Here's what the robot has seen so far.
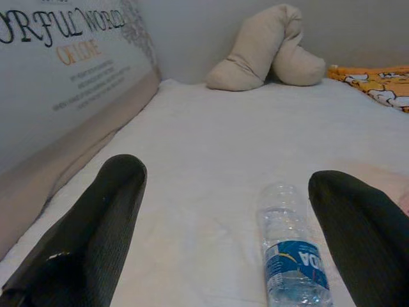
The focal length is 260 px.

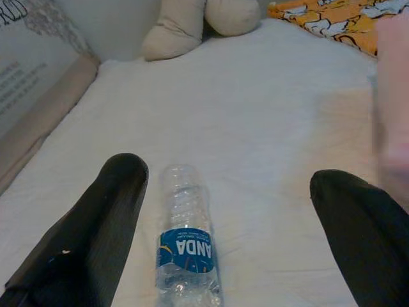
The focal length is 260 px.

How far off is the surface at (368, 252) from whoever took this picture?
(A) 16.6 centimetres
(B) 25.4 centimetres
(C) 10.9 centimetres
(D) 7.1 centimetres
(D) 7.1 centimetres
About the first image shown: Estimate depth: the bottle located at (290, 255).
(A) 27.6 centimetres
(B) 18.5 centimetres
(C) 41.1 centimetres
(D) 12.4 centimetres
(A) 27.6 centimetres
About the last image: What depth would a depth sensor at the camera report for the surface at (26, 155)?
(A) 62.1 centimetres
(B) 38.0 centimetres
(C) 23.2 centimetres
(A) 62.1 centimetres
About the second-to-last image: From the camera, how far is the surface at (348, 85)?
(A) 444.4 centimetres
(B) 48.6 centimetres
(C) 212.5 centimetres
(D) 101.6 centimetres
(D) 101.6 centimetres
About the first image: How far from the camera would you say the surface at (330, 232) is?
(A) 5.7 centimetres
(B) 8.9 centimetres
(B) 8.9 centimetres
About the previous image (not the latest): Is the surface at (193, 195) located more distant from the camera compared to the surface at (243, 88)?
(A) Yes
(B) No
(B) No
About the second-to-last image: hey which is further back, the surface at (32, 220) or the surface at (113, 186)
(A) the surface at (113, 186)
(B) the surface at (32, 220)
(B) the surface at (32, 220)
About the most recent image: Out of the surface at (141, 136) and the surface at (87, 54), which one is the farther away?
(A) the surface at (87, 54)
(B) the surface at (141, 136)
(A) the surface at (87, 54)
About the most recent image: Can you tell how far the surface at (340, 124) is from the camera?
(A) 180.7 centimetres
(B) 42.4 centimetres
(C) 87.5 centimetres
(B) 42.4 centimetres
